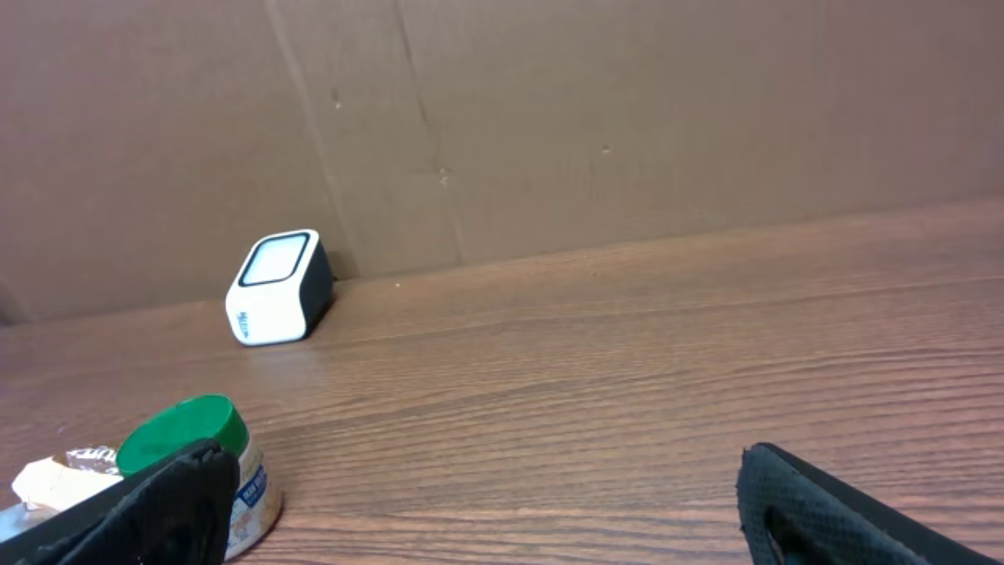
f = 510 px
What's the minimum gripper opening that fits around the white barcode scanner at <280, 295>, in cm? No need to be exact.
~12 cm
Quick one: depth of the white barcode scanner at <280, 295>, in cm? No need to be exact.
~54 cm
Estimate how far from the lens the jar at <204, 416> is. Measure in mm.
~311 mm
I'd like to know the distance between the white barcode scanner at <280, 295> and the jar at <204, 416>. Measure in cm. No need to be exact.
~25 cm
